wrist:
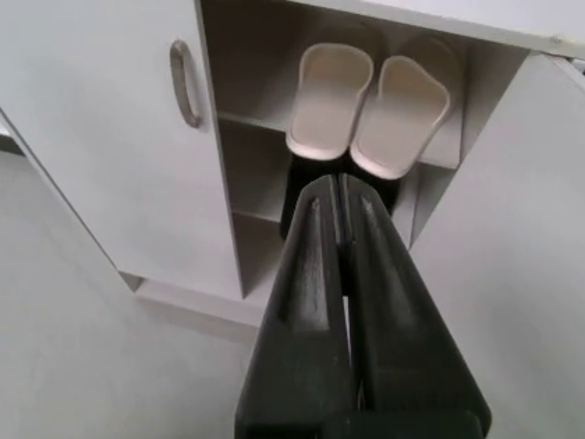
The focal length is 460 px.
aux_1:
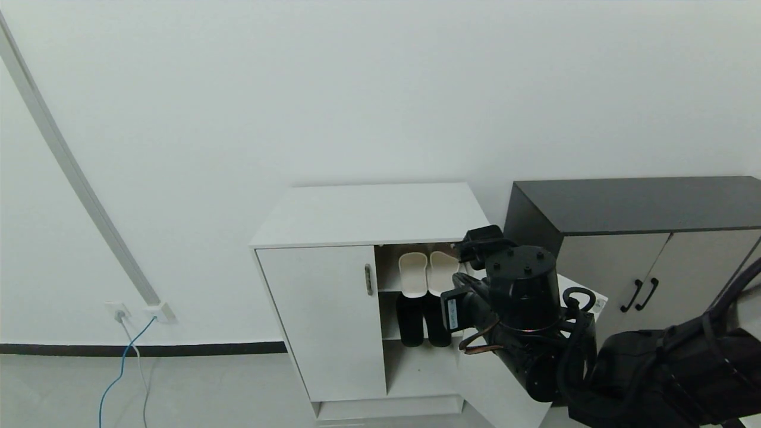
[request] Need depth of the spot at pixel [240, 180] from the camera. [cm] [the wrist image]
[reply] ~73.8 cm
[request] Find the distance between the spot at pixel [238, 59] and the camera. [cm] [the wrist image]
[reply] ~58.4 cm
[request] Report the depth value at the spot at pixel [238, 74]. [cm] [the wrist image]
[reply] ~58.0 cm
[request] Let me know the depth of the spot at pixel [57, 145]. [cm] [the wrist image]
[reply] ~61.9 cm
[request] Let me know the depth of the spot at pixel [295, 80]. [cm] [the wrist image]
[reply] ~57.8 cm
